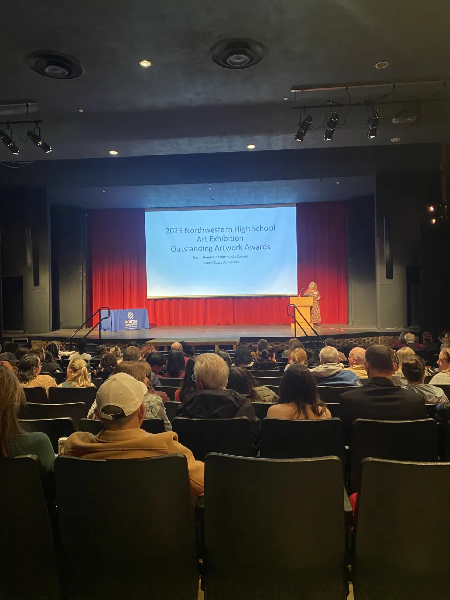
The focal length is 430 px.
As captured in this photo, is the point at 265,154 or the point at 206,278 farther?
the point at 206,278

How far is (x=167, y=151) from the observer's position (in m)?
8.82

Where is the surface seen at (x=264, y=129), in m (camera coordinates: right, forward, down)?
(0.71, 7.77, -3.05)

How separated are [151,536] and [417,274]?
34.8 ft

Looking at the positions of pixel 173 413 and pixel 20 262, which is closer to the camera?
pixel 173 413

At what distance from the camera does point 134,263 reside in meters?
13.9

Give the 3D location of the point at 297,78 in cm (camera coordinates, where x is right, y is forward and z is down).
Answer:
(101, 607, -310)

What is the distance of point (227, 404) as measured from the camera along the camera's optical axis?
2502 millimetres

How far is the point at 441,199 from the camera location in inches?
399

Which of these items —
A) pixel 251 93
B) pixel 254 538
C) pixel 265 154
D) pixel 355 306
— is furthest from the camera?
pixel 355 306

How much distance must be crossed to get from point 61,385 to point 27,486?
9.02 ft

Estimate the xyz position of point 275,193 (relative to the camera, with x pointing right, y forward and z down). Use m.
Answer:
(1.37, 11.68, -2.86)

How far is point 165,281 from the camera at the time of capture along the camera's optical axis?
13.2 metres

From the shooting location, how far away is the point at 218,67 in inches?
226

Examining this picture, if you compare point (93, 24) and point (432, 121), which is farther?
point (432, 121)

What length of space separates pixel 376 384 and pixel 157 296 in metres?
11.2

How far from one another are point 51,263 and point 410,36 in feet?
36.1

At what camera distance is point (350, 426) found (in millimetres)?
2484

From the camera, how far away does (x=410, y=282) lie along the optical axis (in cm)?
1077

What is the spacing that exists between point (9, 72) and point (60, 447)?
5590mm

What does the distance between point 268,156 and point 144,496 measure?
32.6ft

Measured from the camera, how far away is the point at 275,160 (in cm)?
1041

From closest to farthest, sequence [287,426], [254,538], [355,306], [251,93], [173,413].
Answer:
[254,538] < [287,426] < [173,413] < [251,93] < [355,306]
